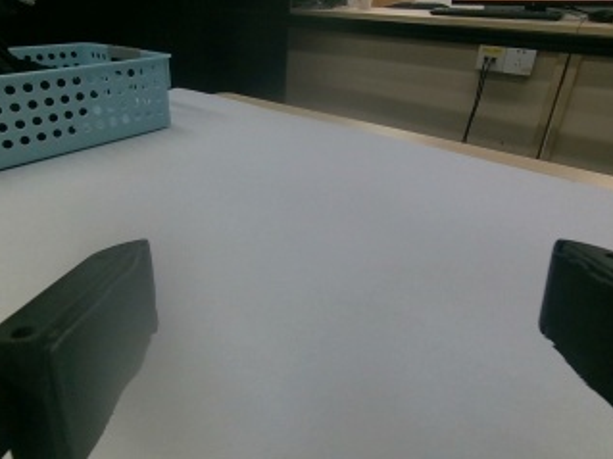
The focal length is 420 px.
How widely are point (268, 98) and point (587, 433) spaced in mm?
1361

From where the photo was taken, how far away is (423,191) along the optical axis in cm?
36.7

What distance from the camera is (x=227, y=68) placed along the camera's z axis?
1188 mm

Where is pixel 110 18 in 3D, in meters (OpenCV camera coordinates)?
(-0.411, -0.443, 0.869)

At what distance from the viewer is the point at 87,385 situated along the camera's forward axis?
6.3cm

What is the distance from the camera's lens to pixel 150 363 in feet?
0.647

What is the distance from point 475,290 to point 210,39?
106.9 centimetres

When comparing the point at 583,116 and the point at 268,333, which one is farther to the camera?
the point at 583,116

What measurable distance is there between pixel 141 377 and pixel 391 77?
1541mm

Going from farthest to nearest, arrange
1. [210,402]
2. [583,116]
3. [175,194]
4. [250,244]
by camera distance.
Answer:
[583,116], [175,194], [250,244], [210,402]

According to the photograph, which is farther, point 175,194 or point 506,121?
point 506,121

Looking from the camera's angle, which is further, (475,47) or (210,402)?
(475,47)

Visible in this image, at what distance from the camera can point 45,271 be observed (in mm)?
258

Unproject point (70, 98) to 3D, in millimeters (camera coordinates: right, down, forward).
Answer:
(-231, -128, 405)

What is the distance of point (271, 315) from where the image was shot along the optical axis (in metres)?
0.228

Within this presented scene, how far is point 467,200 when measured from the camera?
351mm

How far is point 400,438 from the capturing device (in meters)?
0.167

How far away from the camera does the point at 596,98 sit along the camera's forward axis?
123.1 centimetres

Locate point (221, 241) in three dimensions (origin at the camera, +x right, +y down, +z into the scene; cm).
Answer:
(-5.9, 0.8, 29.2)

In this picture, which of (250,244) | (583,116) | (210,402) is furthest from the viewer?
(583,116)

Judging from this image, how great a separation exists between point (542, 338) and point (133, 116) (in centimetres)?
44.2

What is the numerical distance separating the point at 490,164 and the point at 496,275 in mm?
200

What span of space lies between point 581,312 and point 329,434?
11.9cm
